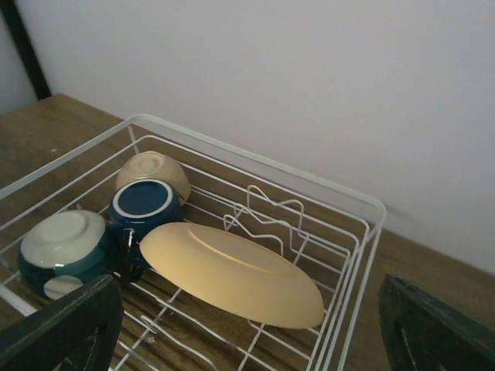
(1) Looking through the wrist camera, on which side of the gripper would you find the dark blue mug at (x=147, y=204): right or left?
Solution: left
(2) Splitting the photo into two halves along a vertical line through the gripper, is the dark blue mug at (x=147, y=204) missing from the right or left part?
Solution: right
